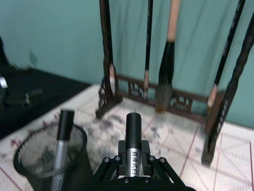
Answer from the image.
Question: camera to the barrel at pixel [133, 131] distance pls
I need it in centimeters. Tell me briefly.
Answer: Roughly 16.6 centimetres from the viewpoint.

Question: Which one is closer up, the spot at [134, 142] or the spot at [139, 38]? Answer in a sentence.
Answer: I'd say the spot at [134, 142].

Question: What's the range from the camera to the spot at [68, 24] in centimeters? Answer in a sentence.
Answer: That's 49.6 centimetres.

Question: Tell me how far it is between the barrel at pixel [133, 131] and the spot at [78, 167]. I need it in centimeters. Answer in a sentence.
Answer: They're about 9.7 centimetres apart.

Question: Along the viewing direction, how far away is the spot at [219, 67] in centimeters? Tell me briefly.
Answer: Maybe 22.8 centimetres.

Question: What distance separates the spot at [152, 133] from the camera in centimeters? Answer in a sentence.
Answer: That's 33.9 centimetres.

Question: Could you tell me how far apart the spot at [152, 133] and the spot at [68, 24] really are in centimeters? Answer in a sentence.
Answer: My estimate is 42.4 centimetres.

